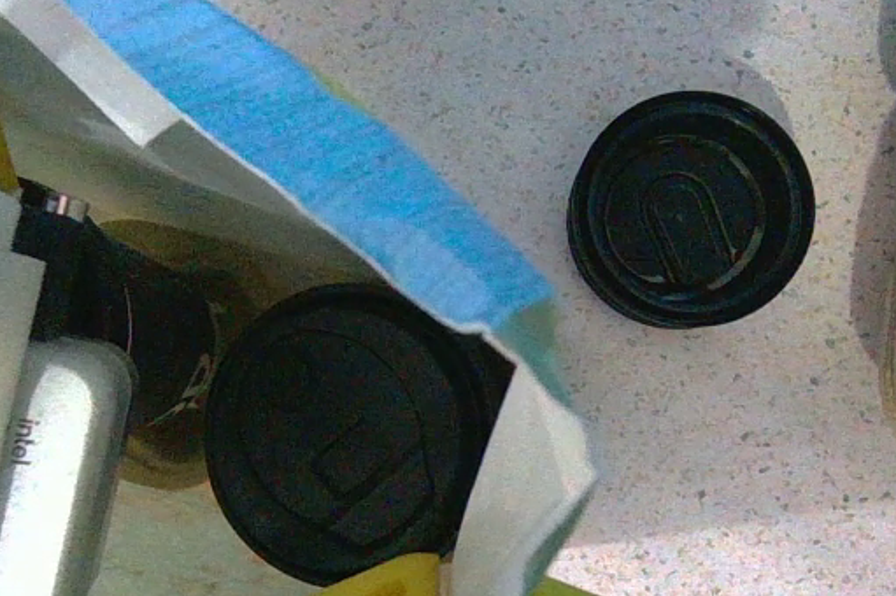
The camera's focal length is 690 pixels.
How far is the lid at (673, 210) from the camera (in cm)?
25.5
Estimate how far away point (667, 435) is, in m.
0.298
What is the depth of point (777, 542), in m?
0.291
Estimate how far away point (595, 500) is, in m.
0.302
